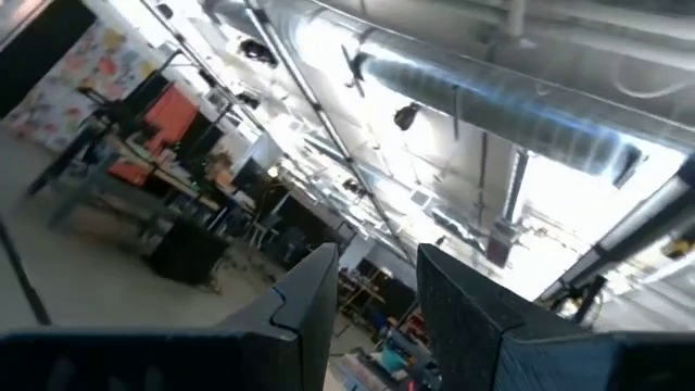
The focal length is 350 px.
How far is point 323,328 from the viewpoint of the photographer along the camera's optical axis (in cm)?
7.6

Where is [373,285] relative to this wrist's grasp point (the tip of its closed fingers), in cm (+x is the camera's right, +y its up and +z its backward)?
(27.1, -103.6, -417.5)

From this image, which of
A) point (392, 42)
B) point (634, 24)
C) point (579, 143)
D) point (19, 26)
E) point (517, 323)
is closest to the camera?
point (517, 323)

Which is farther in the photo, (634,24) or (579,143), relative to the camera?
(579,143)

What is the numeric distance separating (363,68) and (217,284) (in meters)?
2.557

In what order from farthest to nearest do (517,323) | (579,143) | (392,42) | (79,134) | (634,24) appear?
(79,134) → (392,42) → (579,143) → (634,24) → (517,323)

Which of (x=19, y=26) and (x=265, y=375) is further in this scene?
(x=19, y=26)

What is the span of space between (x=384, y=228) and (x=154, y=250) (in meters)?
2.593

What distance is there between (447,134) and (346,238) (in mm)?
2175

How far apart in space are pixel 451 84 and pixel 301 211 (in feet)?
9.391

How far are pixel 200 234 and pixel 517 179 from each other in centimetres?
279.1

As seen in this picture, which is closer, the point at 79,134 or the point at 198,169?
the point at 79,134

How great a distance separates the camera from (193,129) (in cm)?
366.7

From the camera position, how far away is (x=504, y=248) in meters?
3.754

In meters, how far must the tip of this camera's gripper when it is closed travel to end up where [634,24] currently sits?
1.742

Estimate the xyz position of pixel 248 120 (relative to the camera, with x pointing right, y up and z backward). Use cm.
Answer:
(-121.5, 93.6, -419.3)

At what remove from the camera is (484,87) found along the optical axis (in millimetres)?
1991

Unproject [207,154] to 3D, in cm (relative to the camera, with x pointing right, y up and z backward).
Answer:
(-149.1, 45.8, -368.6)

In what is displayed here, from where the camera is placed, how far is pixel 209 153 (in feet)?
12.155

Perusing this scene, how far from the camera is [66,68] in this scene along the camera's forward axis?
3.610m

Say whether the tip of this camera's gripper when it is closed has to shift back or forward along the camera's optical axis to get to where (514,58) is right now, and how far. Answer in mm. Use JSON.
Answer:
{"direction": "forward", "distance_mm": 1741}

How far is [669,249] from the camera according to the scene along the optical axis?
88.90 inches

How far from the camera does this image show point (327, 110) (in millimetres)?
3722

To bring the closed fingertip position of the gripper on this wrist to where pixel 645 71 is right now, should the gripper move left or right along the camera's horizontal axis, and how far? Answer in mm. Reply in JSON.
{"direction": "right", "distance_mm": 1270}

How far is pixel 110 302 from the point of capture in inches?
89.62

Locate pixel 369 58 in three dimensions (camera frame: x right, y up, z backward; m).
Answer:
(0.133, 0.942, -2.357)

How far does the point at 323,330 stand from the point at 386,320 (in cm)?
433.3
